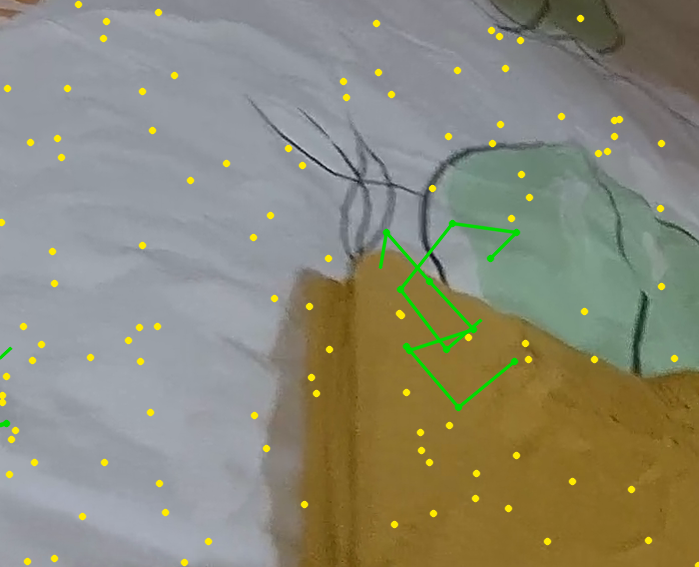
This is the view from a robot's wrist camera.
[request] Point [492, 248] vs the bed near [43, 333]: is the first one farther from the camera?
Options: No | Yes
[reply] Yes
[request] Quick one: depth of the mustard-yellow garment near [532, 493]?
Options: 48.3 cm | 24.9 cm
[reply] 24.9 cm
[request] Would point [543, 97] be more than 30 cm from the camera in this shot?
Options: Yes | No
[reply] Yes
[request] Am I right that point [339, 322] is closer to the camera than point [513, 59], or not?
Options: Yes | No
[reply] Yes
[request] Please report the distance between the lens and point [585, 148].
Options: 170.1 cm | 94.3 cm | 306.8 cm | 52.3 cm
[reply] 52.3 cm
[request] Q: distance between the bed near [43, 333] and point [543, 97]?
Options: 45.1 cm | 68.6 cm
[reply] 45.1 cm
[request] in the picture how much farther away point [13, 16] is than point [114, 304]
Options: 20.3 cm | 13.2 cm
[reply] 13.2 cm
